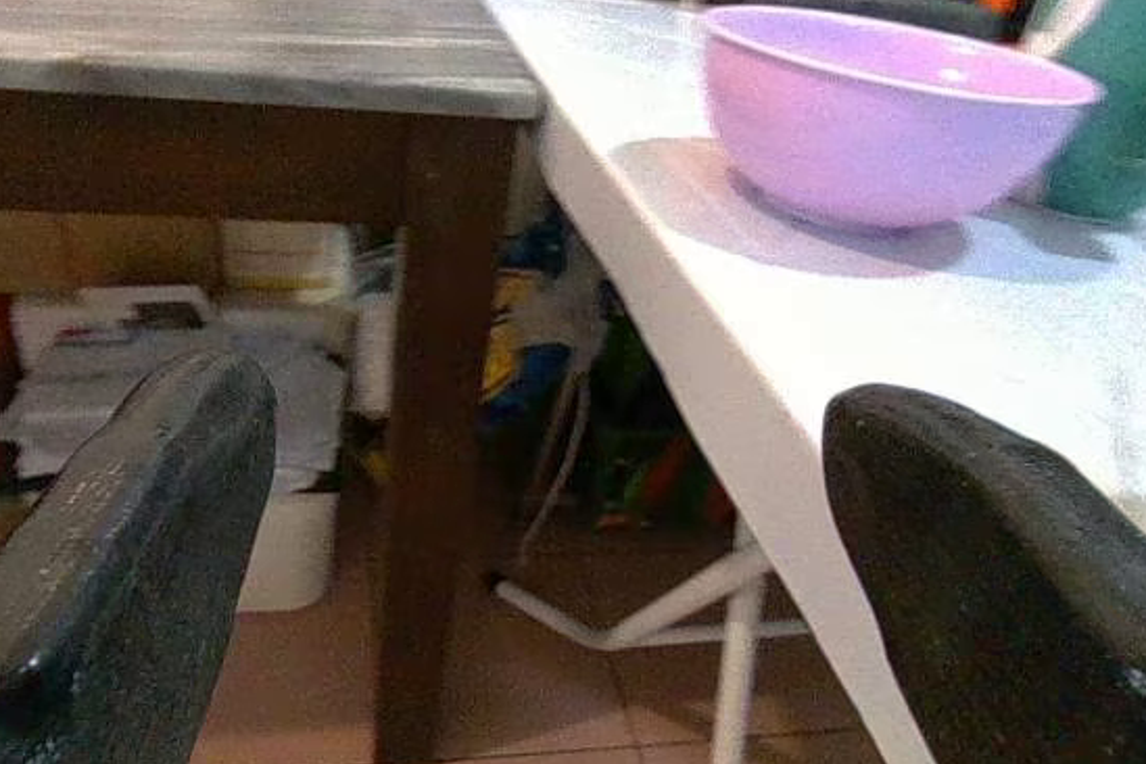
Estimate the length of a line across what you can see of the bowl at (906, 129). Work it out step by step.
Real size ≈ 12.2 cm
Endpoints: (707, 101), (1056, 150)
Size in pixels = √((1056 − 707)² + (150 − 101)²) = 352 px
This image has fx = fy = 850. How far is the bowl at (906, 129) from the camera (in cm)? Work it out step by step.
Distance = focal length × real size / size in pixels = 850 × 12.2 / 352 = 29.5 cm
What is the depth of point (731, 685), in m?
0.682
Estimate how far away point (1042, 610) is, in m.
0.065
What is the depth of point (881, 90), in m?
0.275
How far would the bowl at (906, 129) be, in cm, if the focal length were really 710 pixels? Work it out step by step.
Distance = focal length × real size / size in pixels = 710 × 12.2 / 352 = 24.6 cm
